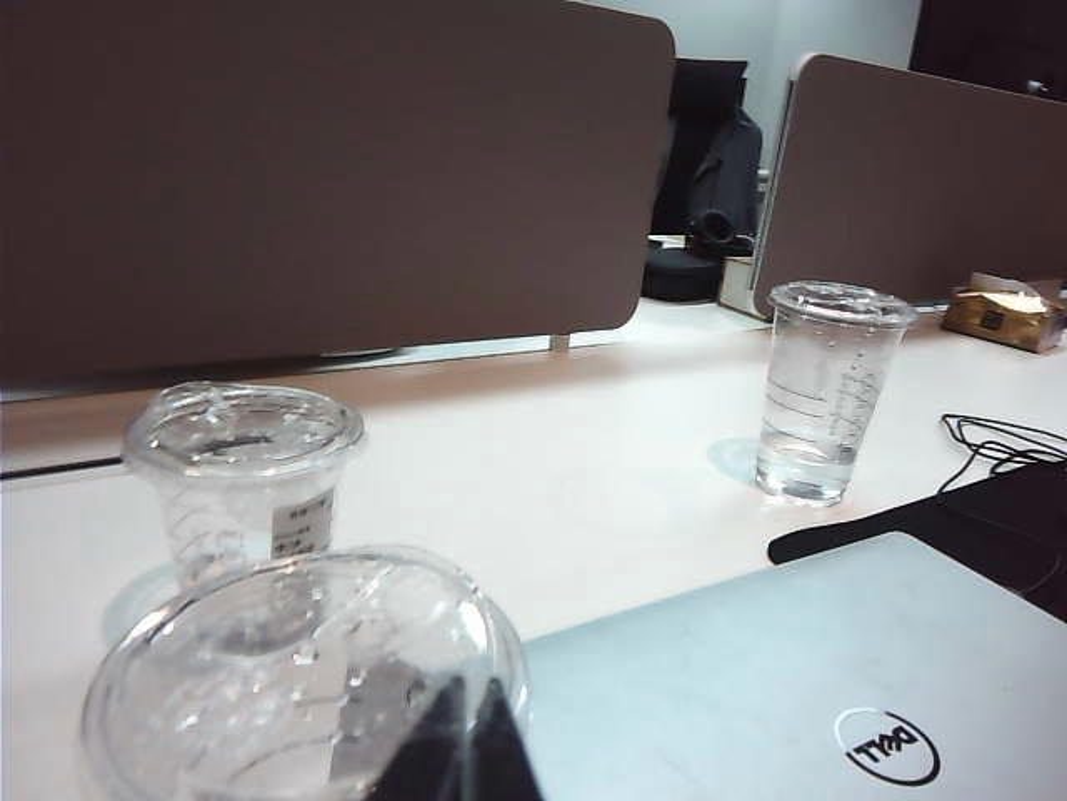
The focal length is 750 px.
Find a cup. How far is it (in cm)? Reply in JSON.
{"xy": [839, 332], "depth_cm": 49.8}
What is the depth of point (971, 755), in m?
0.309
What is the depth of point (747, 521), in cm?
52.9
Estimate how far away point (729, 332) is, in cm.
103.2
